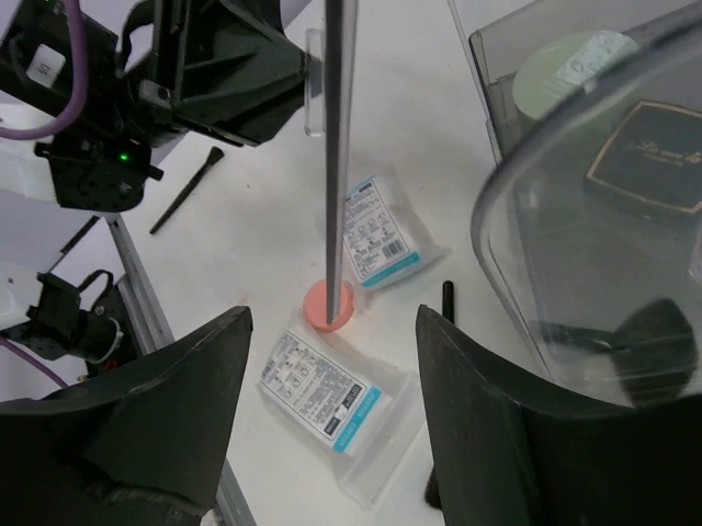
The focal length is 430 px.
fingertips to the black brush at (430, 493) (centimeters) ... 25.6
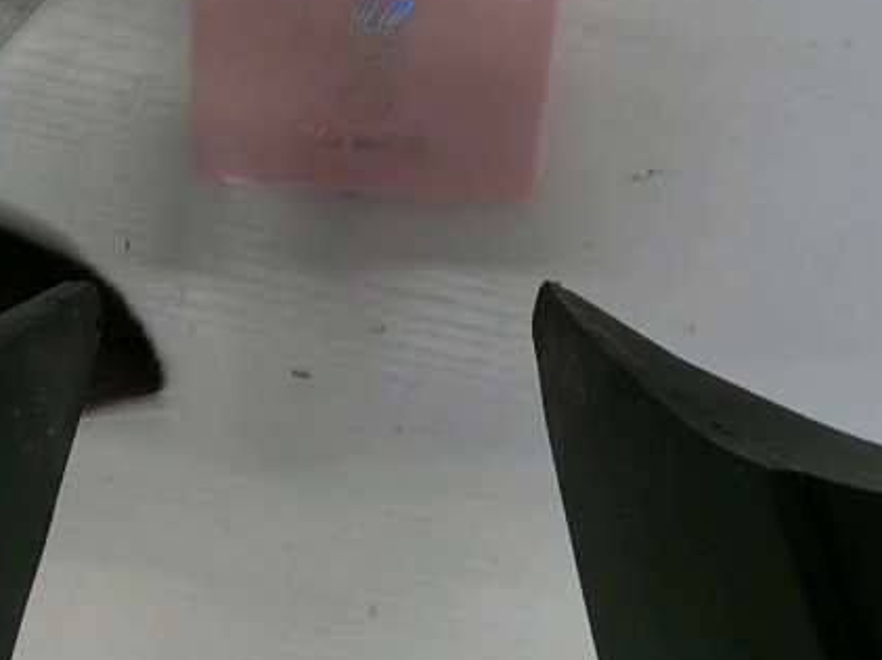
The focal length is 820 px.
fingertips to the pink square puff at (363, 61) (centimeters) ... 5.3
